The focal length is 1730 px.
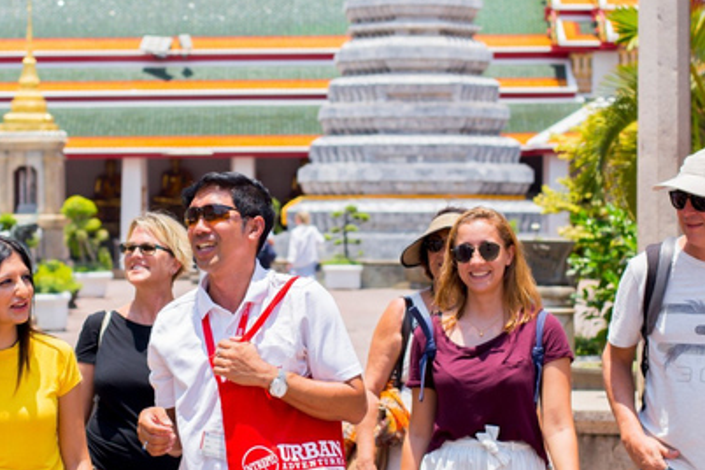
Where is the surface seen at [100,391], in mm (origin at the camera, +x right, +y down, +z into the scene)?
(-734, 459, 5041)

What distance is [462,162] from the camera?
29.6 m

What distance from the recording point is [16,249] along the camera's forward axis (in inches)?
176

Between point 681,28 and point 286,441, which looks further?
point 681,28

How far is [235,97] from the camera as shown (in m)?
39.2

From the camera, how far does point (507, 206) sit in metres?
29.4

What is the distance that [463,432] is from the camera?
15.2 ft

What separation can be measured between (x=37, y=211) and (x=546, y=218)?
10239 mm

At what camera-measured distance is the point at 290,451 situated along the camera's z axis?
14.0 ft

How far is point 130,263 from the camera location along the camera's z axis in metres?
5.16

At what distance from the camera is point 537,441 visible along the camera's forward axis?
15.3ft

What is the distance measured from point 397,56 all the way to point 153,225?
2451 centimetres

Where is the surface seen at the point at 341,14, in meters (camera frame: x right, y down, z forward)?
(-0.26, -5.04, 39.70)

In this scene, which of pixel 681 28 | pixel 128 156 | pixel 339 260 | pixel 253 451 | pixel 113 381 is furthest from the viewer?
pixel 128 156

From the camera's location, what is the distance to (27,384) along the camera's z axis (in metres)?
4.37

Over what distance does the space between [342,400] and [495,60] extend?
116 ft

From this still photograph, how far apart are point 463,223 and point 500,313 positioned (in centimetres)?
27

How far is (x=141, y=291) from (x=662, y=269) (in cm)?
151

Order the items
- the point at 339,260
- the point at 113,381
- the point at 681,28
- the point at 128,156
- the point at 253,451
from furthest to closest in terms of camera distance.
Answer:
the point at 128,156 > the point at 339,260 > the point at 681,28 > the point at 113,381 > the point at 253,451

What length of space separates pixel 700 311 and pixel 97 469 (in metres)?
1.77

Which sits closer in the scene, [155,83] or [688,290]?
[688,290]

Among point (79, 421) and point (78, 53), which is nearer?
point (79, 421)

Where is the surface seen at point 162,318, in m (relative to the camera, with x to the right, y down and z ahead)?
(-0.50, 0.22, 4.52)
